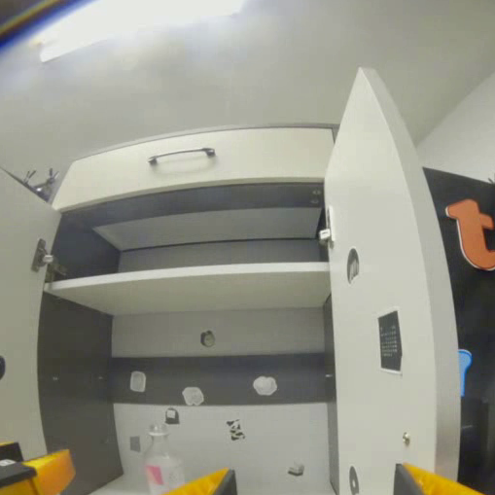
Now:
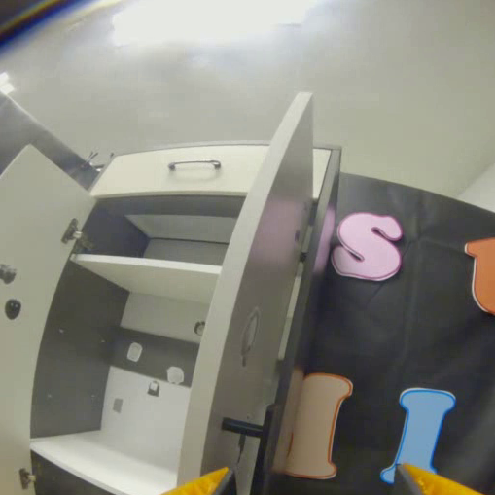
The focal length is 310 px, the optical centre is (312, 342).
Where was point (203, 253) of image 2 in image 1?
[189, 256]
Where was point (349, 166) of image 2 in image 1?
hidden
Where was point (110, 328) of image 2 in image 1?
[103, 361]
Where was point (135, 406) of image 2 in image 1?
[155, 439]
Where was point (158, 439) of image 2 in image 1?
[191, 468]
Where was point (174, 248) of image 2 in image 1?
[153, 257]
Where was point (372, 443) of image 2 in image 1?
hidden
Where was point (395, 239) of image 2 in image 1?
hidden
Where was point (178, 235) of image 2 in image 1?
[156, 242]
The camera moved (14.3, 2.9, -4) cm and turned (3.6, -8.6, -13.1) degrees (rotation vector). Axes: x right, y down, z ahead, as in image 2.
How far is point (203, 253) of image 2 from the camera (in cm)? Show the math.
In image 1: (189, 256)
Lens distortion: too large to triangulate
Depth ≈ 71.2 cm
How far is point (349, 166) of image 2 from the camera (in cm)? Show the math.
In image 1: hidden, so can't triangulate
Depth ≈ 145.8 cm
